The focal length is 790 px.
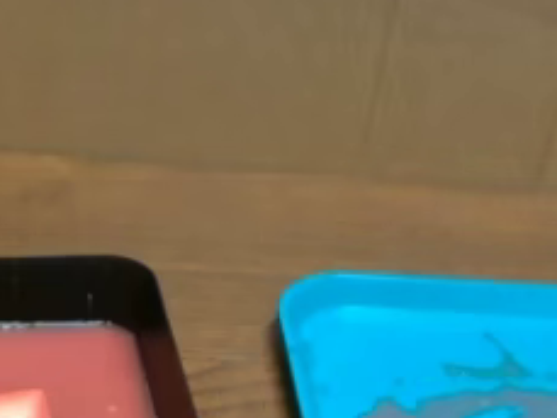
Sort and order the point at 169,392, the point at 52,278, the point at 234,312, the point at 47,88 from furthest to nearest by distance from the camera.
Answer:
the point at 47,88
the point at 234,312
the point at 52,278
the point at 169,392

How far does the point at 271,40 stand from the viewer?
0.591 meters

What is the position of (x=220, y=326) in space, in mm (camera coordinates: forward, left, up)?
(423, 32, -64)

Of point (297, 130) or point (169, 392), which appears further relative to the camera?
point (297, 130)

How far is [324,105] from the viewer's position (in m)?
0.616

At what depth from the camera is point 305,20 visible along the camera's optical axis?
1.932ft

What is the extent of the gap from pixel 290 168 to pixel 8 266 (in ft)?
0.981

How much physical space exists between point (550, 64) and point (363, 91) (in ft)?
0.460

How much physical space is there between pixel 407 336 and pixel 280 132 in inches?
9.23

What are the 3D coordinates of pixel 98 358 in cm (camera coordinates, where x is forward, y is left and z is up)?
(37.5, 8.8, -7.3)

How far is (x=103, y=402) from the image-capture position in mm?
349

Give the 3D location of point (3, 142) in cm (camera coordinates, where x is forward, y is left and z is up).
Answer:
(59.5, 21.2, 5.2)

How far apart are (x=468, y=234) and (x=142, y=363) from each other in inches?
11.09

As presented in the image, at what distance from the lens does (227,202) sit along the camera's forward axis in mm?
563

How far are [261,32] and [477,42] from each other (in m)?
0.160

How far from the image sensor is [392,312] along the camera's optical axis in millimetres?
457

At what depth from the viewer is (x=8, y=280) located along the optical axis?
0.379 metres

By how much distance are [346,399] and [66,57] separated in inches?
13.38

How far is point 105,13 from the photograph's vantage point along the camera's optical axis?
567mm

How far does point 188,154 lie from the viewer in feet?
2.031

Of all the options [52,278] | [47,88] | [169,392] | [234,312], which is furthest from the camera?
[47,88]

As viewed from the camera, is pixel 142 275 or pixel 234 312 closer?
pixel 142 275

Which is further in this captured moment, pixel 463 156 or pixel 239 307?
pixel 463 156
